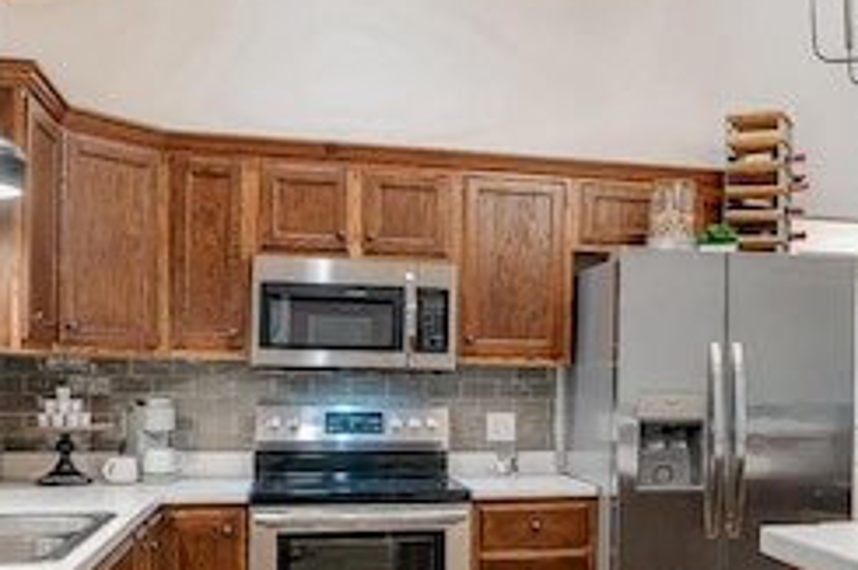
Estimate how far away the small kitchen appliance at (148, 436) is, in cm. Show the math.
Edge pixels: (150, 395), (152, 477)
Real size ~ 31.6 cm
Size in the image = sqrt((152 - 150)**2 + (477 - 395)**2) = 82 px
Focal length ~ 1070 px
Distance = focal length * real size / size in the image = 1070 * 31.6 / 82 = 412.3 cm
